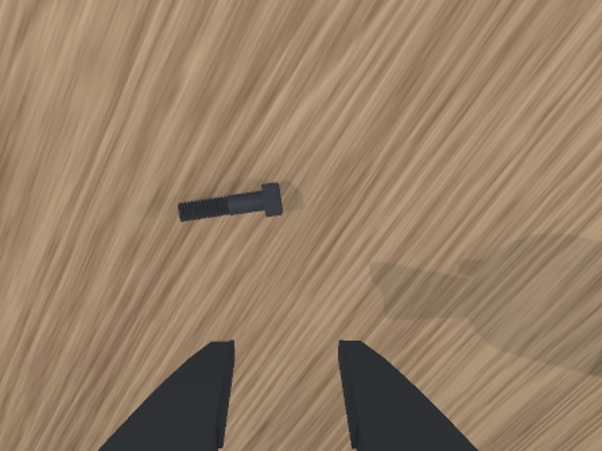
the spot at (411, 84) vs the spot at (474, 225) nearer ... the spot at (411, 84)
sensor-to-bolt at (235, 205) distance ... 204 mm
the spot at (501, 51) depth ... 192 mm
